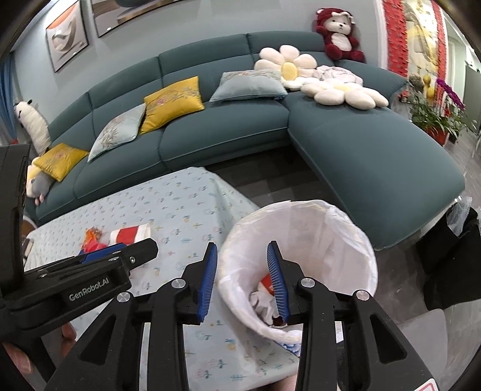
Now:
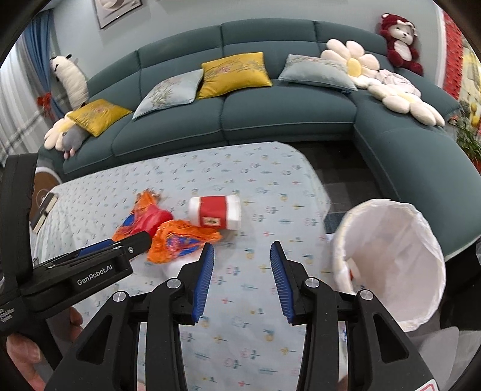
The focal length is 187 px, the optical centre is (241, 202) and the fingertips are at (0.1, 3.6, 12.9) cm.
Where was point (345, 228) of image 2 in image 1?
[231, 239]
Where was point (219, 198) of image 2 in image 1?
[133, 228]
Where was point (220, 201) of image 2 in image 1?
[132, 231]
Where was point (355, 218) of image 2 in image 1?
[248, 227]
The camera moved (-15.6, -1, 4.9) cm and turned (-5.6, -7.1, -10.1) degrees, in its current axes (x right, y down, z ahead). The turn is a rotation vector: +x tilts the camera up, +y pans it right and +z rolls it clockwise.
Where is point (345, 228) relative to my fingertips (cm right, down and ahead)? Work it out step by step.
In image 1: (231, 239)
Lens distortion: too large to triangulate
Estimated depth ≈ 26.8 cm
Right of the camera ≈ 16.9 cm
Down from the camera ≈ 4.2 cm
Offset = (right, down, depth) - fingertips = (16.9, 4.2, 26.8) - (0.1, 3.6, 12.9) = (16.8, 0.6, 13.9) cm
Is that point where the fingertips would close? no
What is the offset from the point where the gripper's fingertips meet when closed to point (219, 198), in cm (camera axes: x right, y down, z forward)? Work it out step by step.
In image 1: (133, 228)
Lens distortion: too large to triangulate
Estimated depth ≈ 33.0 cm
Right of the camera = (x - centre x) * depth / focal length = (219 - 241) * 33.0 / 187 = -3.9 cm
Down from the camera = (y - centre y) * depth / focal length = (198 - 202) * 33.0 / 187 = -0.7 cm
Offset = (right, down, depth) - fingertips = (-3.9, -0.7, 33.0) - (0.1, 3.6, 12.9) = (-4.0, -4.3, 20.1) cm
Is that point where the fingertips would close? no
